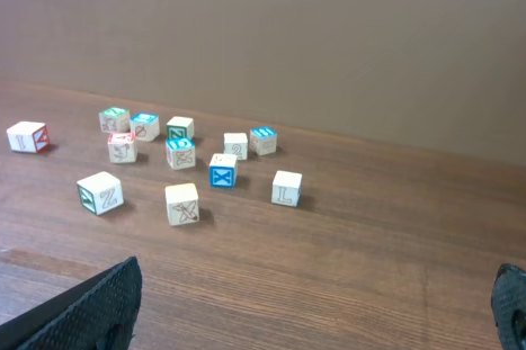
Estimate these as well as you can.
<question>Would the NumPy slice img[:, :img.shape[1] // 2] include the whitish double block near (x=99, y=187)?</question>
<answer>yes</answer>
<question>Does the blue-faced cube near (x=222, y=165) sit sideways between the whitish double block near (x=99, y=187) and the image's left edge?</question>
<answer>no</answer>
